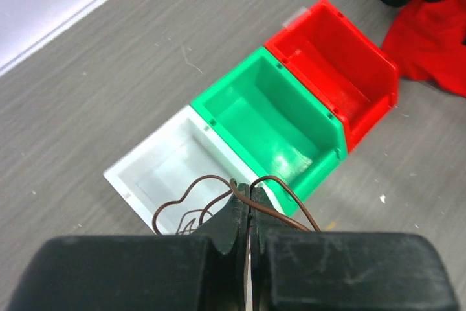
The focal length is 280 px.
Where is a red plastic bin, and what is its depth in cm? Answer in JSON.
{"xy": [321, 48], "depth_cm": 43.9}
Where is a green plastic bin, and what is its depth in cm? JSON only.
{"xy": [260, 109], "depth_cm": 41.3}
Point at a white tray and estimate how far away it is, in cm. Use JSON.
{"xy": [184, 152], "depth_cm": 38.3}
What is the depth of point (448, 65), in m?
0.460
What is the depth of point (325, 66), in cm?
44.4
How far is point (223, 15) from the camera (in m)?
0.444
